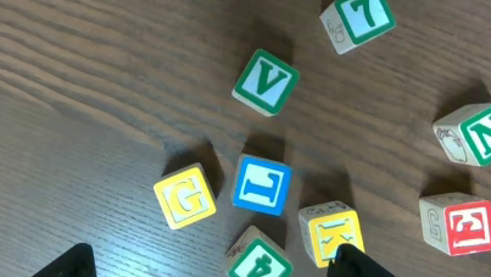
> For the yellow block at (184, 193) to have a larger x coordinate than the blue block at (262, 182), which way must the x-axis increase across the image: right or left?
left
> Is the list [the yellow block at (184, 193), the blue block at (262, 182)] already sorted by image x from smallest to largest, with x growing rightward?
yes
